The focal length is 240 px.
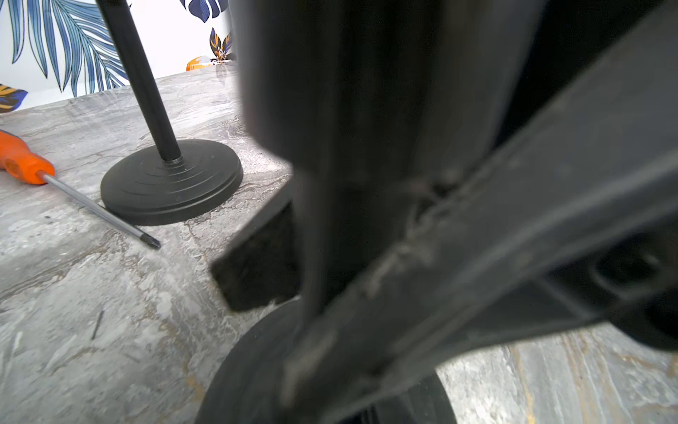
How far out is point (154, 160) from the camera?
0.700 ft

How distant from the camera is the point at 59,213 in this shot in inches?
7.28

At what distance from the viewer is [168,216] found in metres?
0.182

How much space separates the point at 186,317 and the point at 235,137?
0.711 feet

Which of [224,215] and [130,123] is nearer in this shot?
[224,215]

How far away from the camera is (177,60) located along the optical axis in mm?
537

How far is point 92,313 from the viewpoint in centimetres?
13.2

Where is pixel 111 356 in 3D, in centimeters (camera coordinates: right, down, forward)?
(-11.1, 7.3, 11.8)

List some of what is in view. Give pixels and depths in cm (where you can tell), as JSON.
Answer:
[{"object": "upright stand", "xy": [172, 179], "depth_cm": 19.9}, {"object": "pole", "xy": [366, 102]}, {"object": "screwdriver", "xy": [22, 162]}]

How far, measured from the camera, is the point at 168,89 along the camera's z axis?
0.419 metres

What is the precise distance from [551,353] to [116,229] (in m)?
0.294

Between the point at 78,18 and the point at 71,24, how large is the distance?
15 mm

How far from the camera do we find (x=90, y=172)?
0.226 meters

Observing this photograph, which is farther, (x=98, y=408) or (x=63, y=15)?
(x=63, y=15)

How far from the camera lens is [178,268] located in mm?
157

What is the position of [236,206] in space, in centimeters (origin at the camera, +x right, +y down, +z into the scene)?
(-8.4, 0.5, 20.4)

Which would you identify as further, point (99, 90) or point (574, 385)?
point (99, 90)

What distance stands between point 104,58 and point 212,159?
401mm
